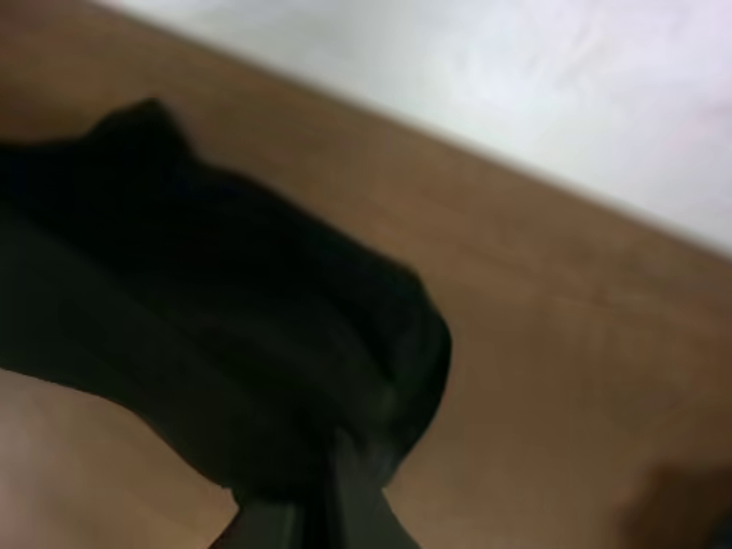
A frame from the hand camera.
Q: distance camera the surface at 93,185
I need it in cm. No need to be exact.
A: 46
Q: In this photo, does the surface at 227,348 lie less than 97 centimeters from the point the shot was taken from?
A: yep
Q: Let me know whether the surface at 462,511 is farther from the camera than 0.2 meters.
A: yep
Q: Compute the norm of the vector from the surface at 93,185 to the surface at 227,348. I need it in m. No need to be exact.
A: 0.22
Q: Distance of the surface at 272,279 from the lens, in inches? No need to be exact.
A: 17
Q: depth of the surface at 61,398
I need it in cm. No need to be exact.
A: 39
